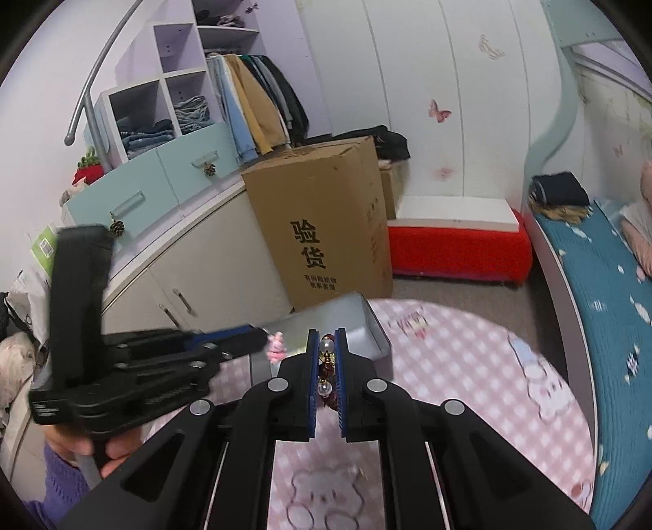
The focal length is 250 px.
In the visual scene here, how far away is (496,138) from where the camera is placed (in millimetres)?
975

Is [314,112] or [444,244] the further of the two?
[314,112]

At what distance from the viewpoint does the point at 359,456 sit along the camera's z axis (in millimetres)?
204

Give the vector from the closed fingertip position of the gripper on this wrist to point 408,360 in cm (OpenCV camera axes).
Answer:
(9.7, 6.9, 15.3)

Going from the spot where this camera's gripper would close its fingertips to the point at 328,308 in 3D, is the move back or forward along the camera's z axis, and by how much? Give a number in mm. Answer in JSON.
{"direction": "forward", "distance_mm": 173}

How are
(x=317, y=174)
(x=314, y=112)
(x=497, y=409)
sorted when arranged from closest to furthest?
(x=497, y=409)
(x=317, y=174)
(x=314, y=112)

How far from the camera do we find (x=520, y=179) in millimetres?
1042

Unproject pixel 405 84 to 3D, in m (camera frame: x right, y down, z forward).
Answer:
(0.408, -0.988, 1.001)

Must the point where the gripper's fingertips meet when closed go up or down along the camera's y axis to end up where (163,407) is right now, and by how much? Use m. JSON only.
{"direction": "down", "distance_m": 0.026}

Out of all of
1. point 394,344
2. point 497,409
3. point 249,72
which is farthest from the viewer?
point 249,72

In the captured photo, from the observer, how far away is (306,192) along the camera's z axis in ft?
2.72

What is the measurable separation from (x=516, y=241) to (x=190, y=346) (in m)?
1.29

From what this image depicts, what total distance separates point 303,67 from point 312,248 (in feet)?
3.42

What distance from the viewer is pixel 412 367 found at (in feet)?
0.90

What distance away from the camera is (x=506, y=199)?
1.16 meters

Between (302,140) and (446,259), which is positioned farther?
(302,140)

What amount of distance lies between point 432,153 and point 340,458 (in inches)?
56.23

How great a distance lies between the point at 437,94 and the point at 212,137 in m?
1.11

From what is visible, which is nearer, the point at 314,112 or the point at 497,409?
the point at 497,409

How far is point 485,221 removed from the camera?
1.02m

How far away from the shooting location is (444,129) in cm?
108.1

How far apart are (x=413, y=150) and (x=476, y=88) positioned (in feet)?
1.77

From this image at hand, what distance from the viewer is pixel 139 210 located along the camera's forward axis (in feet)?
2.12

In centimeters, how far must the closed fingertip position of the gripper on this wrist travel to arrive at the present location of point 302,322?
18.0

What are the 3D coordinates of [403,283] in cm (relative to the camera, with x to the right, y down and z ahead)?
(43.1, 5.7, 139.0)

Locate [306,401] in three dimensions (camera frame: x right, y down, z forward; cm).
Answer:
(-0.7, 4.2, 7.5)

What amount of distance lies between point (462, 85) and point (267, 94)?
0.99 m
